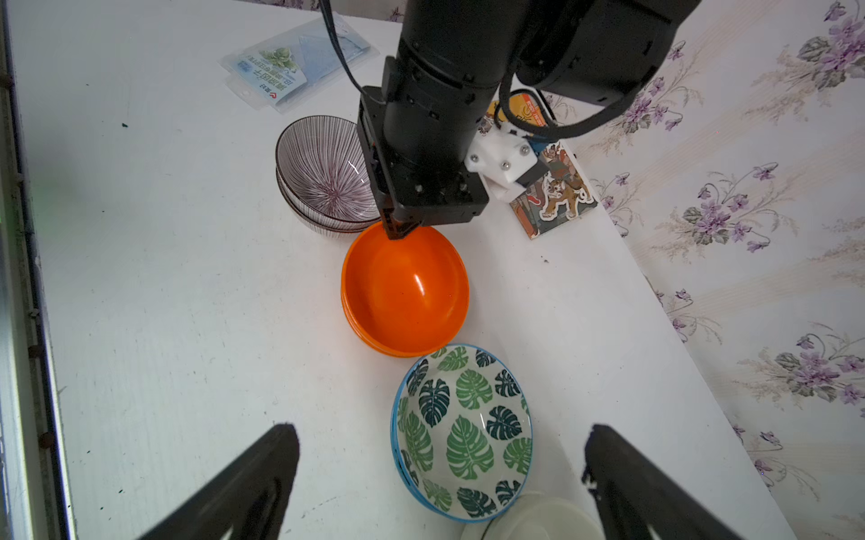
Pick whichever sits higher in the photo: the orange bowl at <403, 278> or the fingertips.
the orange bowl at <403, 278>
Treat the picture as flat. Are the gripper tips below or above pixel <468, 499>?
above
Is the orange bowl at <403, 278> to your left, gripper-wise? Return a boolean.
true
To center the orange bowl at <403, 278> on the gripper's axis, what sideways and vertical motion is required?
35 millimeters to the left, 59 millimeters down
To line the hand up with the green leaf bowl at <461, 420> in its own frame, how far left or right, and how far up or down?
22 millimeters to the right, 162 millimeters down
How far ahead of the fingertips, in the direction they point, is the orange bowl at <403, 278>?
211 millimeters
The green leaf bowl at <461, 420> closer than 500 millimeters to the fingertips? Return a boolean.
true
